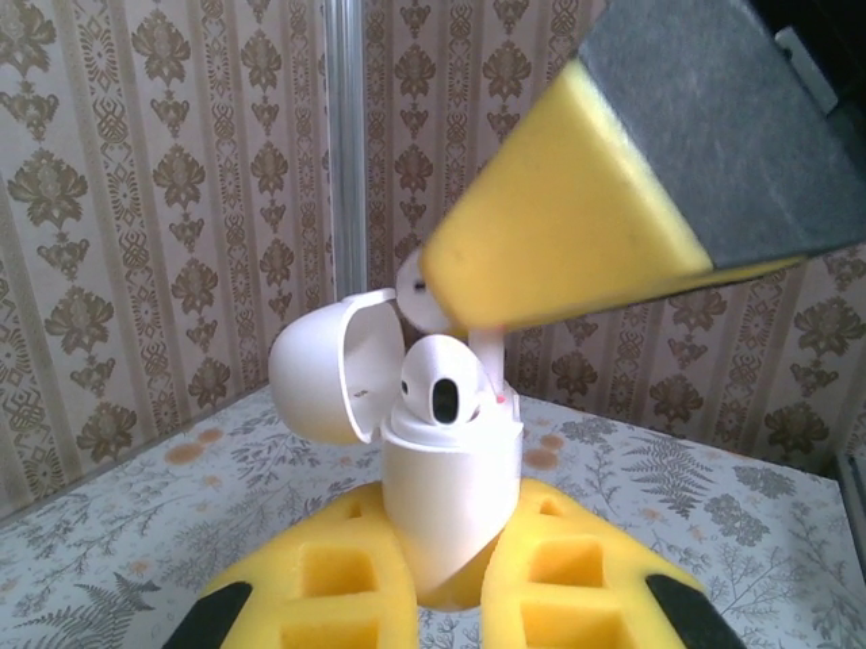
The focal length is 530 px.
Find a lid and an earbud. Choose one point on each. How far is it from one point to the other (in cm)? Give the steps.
Lid: at (338, 357), depth ≈ 6.9 cm
Earbud: at (447, 386), depth ≈ 7.1 cm
Gap in the image plane ≈ 1.5 cm
Depth gap = 7.1 − 6.9 = 0.2 cm
Distance = √(gap in the image plane² + depth gap²) = √(1.5² + 0.2²) = 1.5 cm
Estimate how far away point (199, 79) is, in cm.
61.3
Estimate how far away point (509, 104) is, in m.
0.704
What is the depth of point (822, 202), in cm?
7.6
